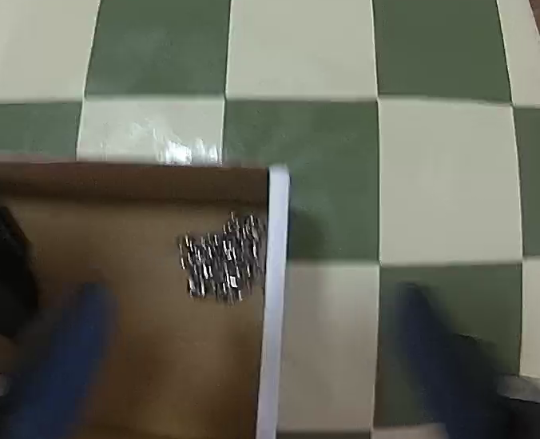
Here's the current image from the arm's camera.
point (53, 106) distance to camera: 24.3cm
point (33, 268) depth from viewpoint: 22.9cm
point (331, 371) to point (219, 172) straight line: 11.4cm
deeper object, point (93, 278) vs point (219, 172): point (93, 278)
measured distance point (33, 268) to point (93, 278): 3.4cm
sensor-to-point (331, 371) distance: 22.4cm
